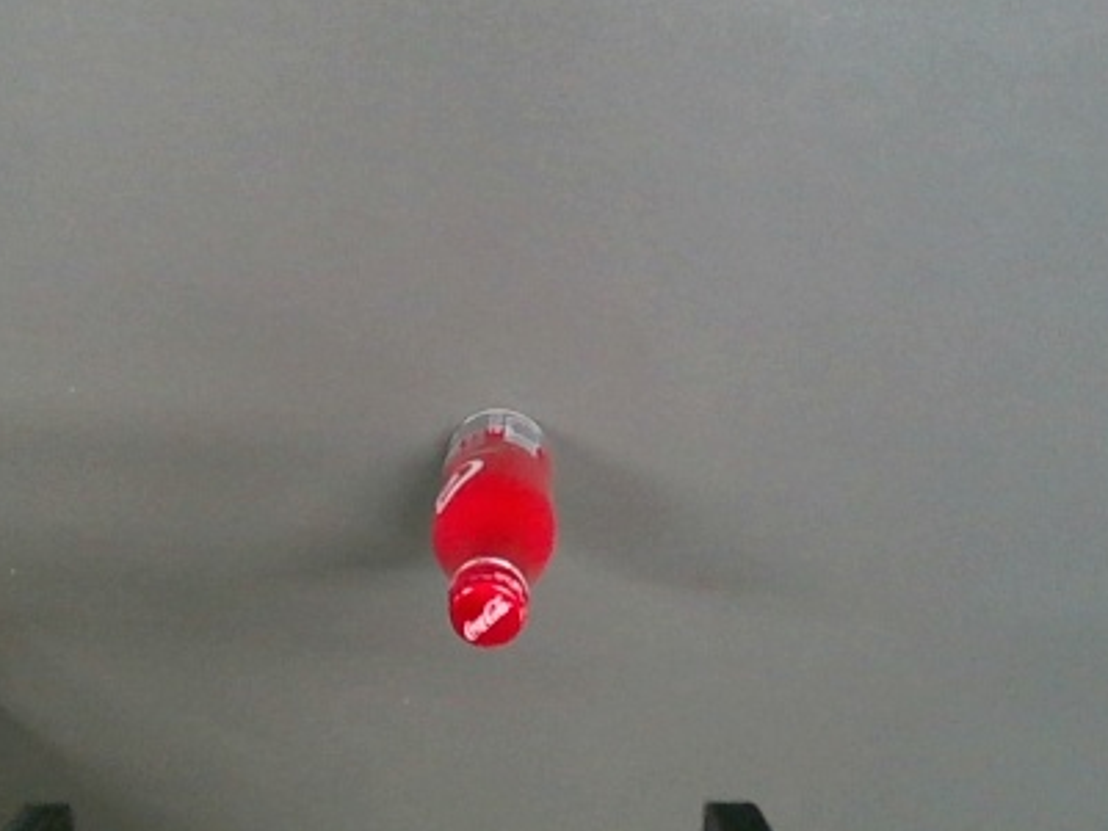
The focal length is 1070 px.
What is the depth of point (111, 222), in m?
0.521
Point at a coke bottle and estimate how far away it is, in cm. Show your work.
Pixel: (495, 501)
Opposite edges: (435, 527), (554, 527)
Size in pixels = 554 - 435 = 119 px
Physical size ≈ 4.8 cm
Distance from the camera = focal length · physical size / size in pixels = 1070 · 4.8 / 119 = 43.2 cm
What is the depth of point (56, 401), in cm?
55.1
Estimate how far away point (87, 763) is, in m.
0.613
